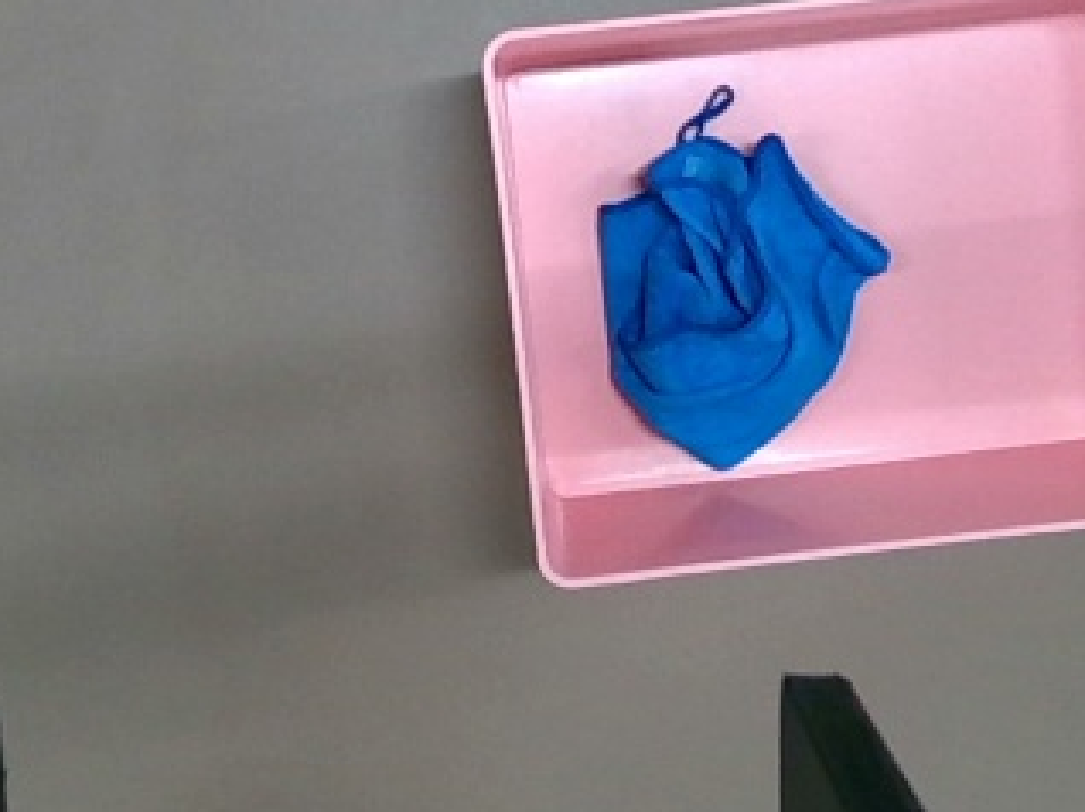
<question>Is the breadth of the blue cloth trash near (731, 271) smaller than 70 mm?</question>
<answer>No</answer>
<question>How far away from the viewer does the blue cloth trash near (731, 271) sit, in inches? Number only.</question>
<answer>24.6</answer>
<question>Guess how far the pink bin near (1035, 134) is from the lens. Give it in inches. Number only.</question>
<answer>25.5</answer>
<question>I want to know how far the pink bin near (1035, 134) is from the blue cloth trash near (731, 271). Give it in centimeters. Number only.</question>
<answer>17.0</answer>
